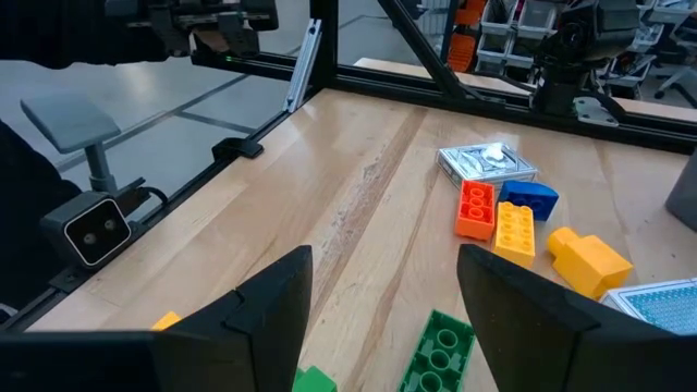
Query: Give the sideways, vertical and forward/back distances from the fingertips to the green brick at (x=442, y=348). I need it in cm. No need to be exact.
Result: Right by 5 centimetres, down by 11 centimetres and forward by 8 centimetres.
